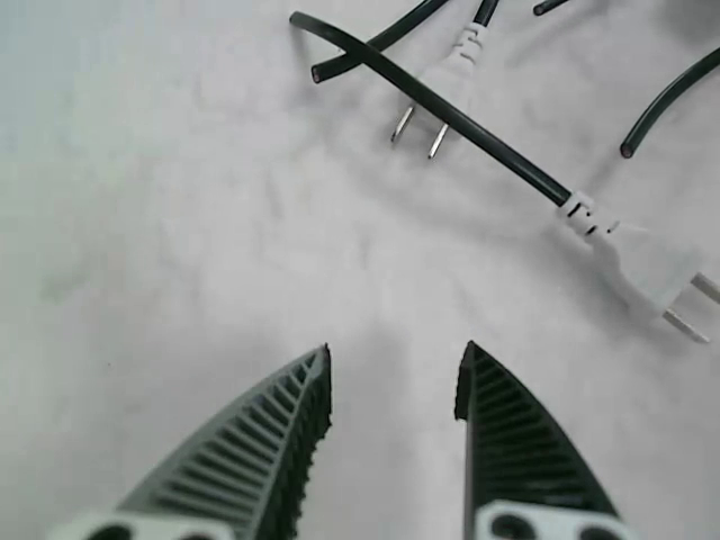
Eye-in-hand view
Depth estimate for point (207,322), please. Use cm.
14.8 cm
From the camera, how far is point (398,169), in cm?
14.9 cm
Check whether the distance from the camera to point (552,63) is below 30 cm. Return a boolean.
True
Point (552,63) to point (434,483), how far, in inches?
4.7 in
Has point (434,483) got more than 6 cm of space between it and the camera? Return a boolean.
True
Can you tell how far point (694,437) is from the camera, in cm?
12.5 cm
